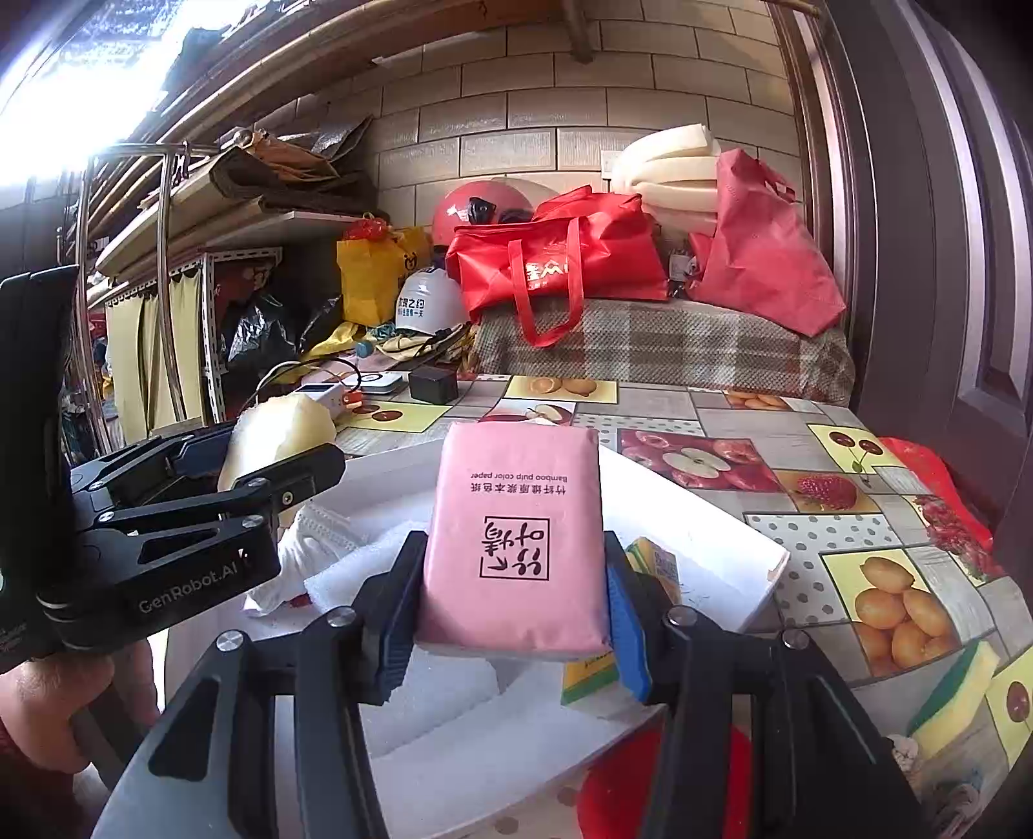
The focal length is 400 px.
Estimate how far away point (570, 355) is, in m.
0.71
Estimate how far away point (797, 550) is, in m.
0.23
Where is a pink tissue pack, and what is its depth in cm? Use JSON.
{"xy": [514, 572], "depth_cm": 9.6}
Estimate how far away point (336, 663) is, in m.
0.06
